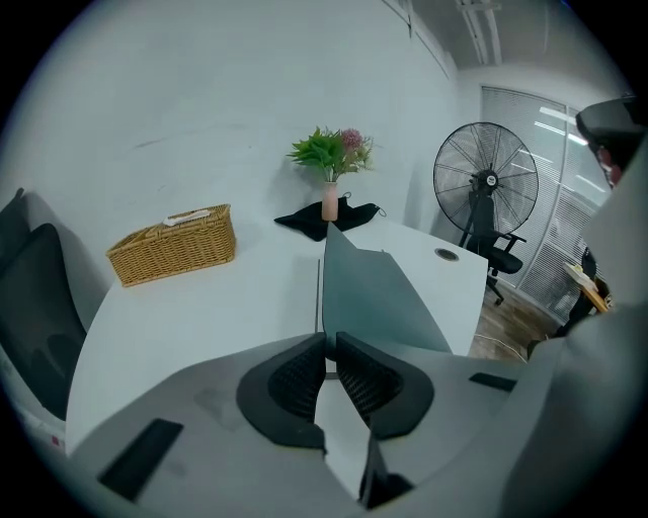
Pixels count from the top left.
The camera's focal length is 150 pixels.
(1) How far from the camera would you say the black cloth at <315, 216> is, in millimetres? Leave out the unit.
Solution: 512
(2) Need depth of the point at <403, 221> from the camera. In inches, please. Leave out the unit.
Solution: 43.9
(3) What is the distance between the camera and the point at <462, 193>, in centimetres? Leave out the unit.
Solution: 79.5
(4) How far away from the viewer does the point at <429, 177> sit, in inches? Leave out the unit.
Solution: 44.3
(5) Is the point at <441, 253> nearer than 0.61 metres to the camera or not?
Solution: yes
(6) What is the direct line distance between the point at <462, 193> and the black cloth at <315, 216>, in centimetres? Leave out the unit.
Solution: 104.5
